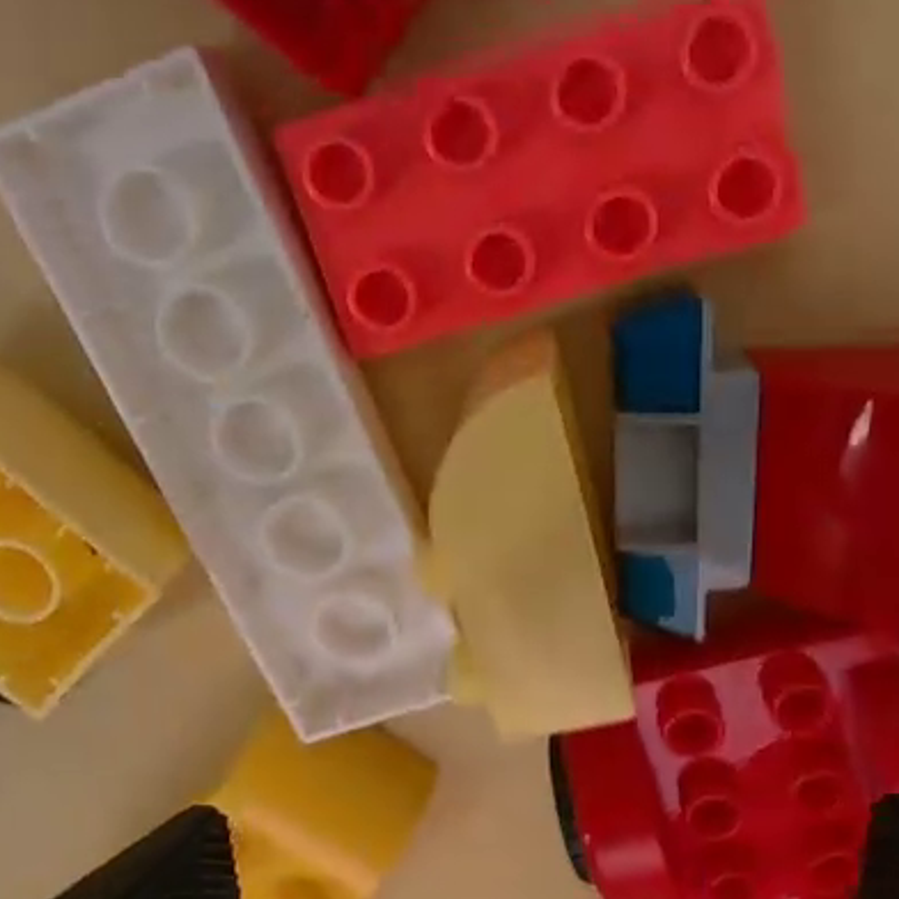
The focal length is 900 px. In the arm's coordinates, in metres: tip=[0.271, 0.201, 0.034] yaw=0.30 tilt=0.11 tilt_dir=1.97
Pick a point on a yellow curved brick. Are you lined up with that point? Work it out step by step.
Yellow curved brick: at (528, 544)
Where the gripper would land: (553, 690)
Error right in the image ≈ -0.004 m
Error up in the image ≈ 0.022 m
Image right, in the arm's axes = (cos(yaw), sin(yaw)) = (cos(0.30), sin(0.30)) = (0.955, 0.296)
Image up, in the arm's axes = (-sin(yaw), cos(yaw)) = (-0.296, 0.955)
Move = error right × image right + error up × image up = -0.004 × (0.955, 0.296) + 0.022 × (-0.296, 0.955) = (-0.010, 0.020) m
Target = tip + move = (0.271, 0.201) + (-0.010, 0.020) = (0.261, 0.221) m
Distance to move = √((-0.010)² + 0.020²) = 0.022 m
Lined up (within 0.02 m)? 0.022 ≥ 0.02, so no
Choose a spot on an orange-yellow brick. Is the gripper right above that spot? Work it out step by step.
Orange-yellow brick: at (317, 840)
Where the gripper would land: (553, 690)
Error right in the image ≈ -0.041 m
Error up in the image ≈ -0.039 m
Image right, in the arm's axes = (cos(yaw), sin(yaw)) = (cos(0.30), sin(0.30)) = (0.955, 0.296)
Image up, in the arm's axes = (-sin(yaw), cos(yaw)) = (-0.296, 0.955)
Move = error right × image right + error up × image up = -0.041 × (0.955, 0.296) + (-0.039) × (-0.296, 0.955) = (-0.028, -0.049) m
Target = tip + move = (0.271, 0.201) + (-0.028, -0.049) = (0.243, 0.152) m
Distance to move = √((-0.028)² + (-0.049)²) = 0.056 m
Lined up (within 0.02 m)? 0.056 ≥ 0.02, so no
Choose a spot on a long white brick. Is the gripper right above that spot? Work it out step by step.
Long white brick: at (219, 381)
Where the gripper would land: (553, 690)
Error right in the image ≈ -0.048 m
Error up in the image ≈ 0.040 m
Image right, in the arm's axes = (cos(yaw), sin(yaw)) = (cos(0.30), sin(0.30)) = (0.955, 0.296)
Image up, in the arm's axes = (-sin(yaw), cos(yaw)) = (-0.296, 0.955)
Move = error right × image right + error up × image up = -0.048 × (0.955, 0.296) + 0.040 × (-0.296, 0.955) = (-0.058, 0.024) m
Target = tip + move = (0.271, 0.201) + (-0.058, 0.024) = (0.213, 0.225) m
Distance to move = √((-0.058)² + 0.024²) = 0.063 m
Lined up (within 0.02 m)? 0.063 ≥ 0.02, so no
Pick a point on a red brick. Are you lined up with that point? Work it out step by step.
Red brick: at (540, 173)
Where the gripper would land: (553, 690)
Error right in the image ≈ -0.002 m
Error up in the image ≈ 0.068 m
Image right, in the arm's axes = (cos(yaw), sin(yaw)) = (cos(0.30), sin(0.30)) = (0.955, 0.296)
Image up, in the arm's axes = (-sin(yaw), cos(yaw)) = (-0.296, 0.955)
Move = error right × image right + error up × image up = -0.002 × (0.955, 0.296) + 0.068 × (-0.296, 0.955) = (-0.022, 0.064) m
Target = tip + move = (0.271, 0.201) + (-0.022, 0.064) = (0.249, 0.265) m
Distance to move = √((-0.022)² + 0.064²) = 0.068 m
Lined up (within 0.02 m)? 0.068 ≥ 0.02, so no
